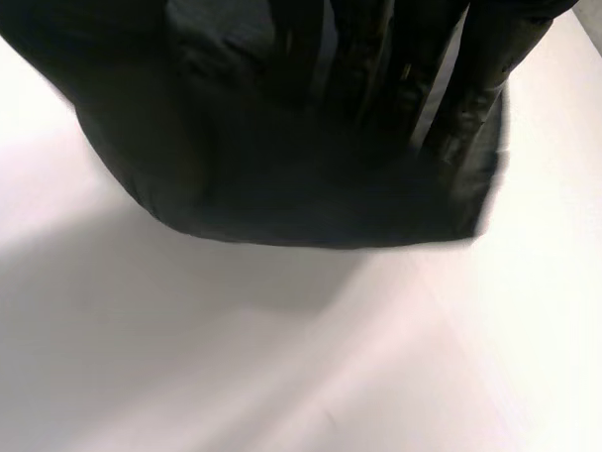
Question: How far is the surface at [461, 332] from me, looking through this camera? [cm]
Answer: 26.4 centimetres.

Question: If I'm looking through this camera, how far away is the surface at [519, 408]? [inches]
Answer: 10.6 inches.

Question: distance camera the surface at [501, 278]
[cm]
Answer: 29.9 centimetres.

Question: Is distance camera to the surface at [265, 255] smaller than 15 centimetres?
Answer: No.

